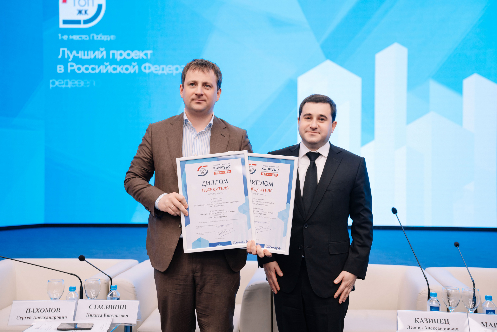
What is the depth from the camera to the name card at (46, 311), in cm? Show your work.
Edge pixels: (10, 313), (75, 313)
Actual span across the view ≈ 31.0 cm
Span in pixels = 75 - 10 = 65 px
Focal length ≈ 620 px
Distance from the camera = focal length · actual span / span in pixels = 620 · 31.0 / 65 = 295.7 cm
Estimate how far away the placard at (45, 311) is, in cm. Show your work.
Edge pixels: (10, 313), (75, 313)
Actual span across the view ≈ 31.0 cm
Span in pixels = 75 - 10 = 65 px
Distance from the camera = focal length · actual span / span in pixels = 620 · 31.0 / 65 = 295.7 cm
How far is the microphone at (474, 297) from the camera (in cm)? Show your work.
Edge pixels: (455, 241), (475, 303)
Actual span across the view ≈ 32.3 cm
Span in pixels = √((475 - 455)² + (303 - 241)²) = 65 px
Distance from the camera = focal length · actual span / span in pixels = 620 · 32.3 / 65 = 308.1 cm
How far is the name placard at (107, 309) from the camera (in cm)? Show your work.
Edge pixels: (76, 309), (137, 312)
Actual span across the view ≈ 29.3 cm
Span in pixels = √((137 - 76)² + (312 - 309)²) = 61 px
Distance from the camera = focal length · actual span / span in pixels = 620 · 29.3 / 61 = 297.8 cm
